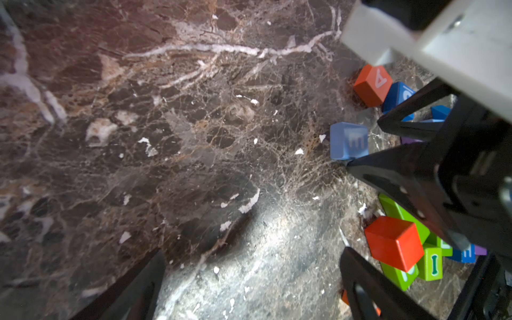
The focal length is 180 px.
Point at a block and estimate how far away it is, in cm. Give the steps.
Pixel: (392, 235)
Endpoints: (385, 263), (402, 220)
Size in pixels = sqrt((402 - 385)**2 + (263 - 220)**2) = 46 px
Physical size ~ 3.9 cm
Depth = focal length * physical size / size in pixels = 180 * 3.9 / 46 = 15.3 cm
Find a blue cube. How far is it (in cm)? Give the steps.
Pixel: (352, 148)
Endpoints: (330, 141), (367, 140)
Size in pixels = sqrt((367 - 330)**2 + (141 - 140)**2) = 37 px
Physical size ~ 3.3 cm
Depth = focal length * physical size / size in pixels = 180 * 3.3 / 37 = 16.1 cm
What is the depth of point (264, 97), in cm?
14.3
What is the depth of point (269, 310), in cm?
13.2
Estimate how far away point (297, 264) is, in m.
0.143
